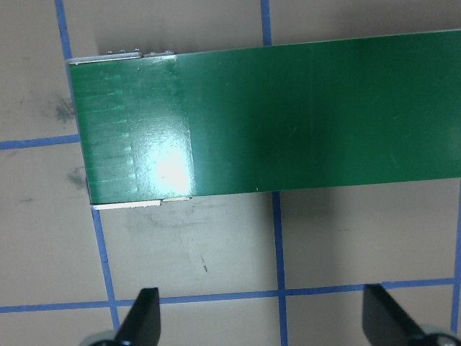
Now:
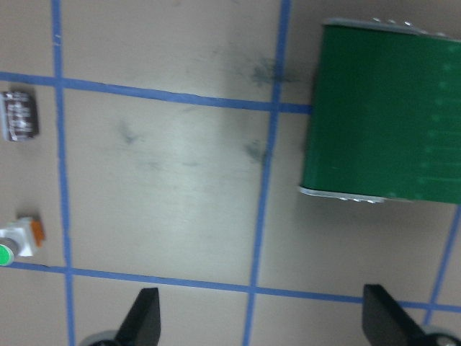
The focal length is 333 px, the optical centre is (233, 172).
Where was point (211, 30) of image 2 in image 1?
[12, 85]
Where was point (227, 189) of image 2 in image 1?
[64, 216]
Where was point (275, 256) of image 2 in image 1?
[125, 270]
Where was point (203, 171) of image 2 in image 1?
[40, 204]
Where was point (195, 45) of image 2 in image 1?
[3, 100]
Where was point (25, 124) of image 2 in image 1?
out of view
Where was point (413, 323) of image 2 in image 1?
on the gripper
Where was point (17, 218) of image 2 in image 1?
out of view
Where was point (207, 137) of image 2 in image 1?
[35, 174]
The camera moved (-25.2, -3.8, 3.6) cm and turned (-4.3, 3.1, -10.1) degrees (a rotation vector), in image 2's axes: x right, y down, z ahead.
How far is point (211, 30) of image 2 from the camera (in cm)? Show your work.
In image 1: (12, 85)
Lens distortion: small
Corrected for the turn = (12, 85) rotated by (4.3, -3.1, 10.1) degrees = (1, 12)
Parallax in x = 1 - 211 = -210 px
Pixels from centre = 1 - 233 = -232 px
Depth = (focal length * move right - pixels from centre * move ahead) / parallax = (333 * (-25.2) - (-232) * 3.6) / (-210) = (-8391.6 - (-835.2)) / (-210) = -7556.4 / (-210) = 36.0 cm
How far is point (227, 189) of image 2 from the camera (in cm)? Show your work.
In image 1: (64, 216)
Lens distortion: small
Corrected for the turn = (64, 216) rotated by (4.3, -3.1, 10.1) degrees = (38, 159)
Parallax in x = 38 - 227 = -189 px
Pixels from centre = 38 - 233 = -195 px
Depth = (focal length * move right - pixels from centre * move ahead) / parallax = (333 * (-25.2) - (-195) * 3.6) / (-189) = (-8391.6 - (-702)) / (-189) = -7689.6 / (-189) = 40.7 cm
